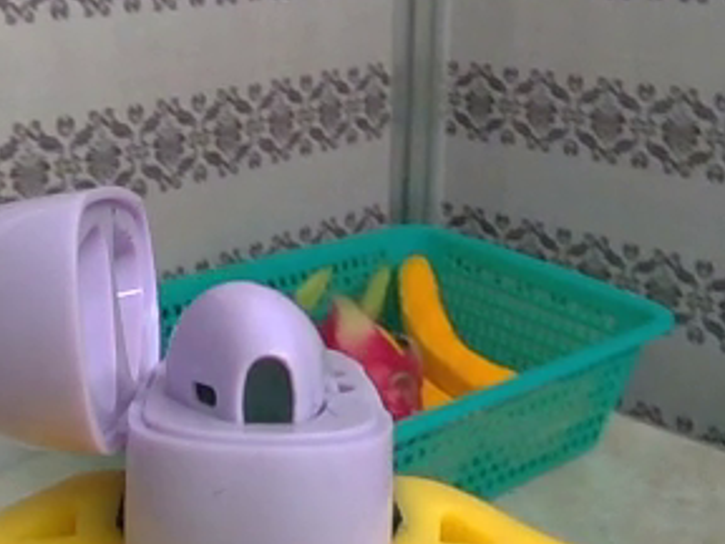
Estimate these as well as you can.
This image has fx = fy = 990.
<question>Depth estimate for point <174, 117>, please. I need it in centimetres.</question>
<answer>71.6 cm.</answer>
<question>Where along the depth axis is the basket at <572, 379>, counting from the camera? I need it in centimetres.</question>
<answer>64.8 cm.</answer>
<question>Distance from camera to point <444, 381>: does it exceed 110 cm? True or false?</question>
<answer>False.</answer>
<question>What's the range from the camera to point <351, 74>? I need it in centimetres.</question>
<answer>86.1 cm.</answer>
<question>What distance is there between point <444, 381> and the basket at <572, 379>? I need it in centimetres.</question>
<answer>10.0 cm.</answer>
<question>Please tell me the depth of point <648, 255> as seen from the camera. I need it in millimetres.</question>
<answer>830 mm.</answer>
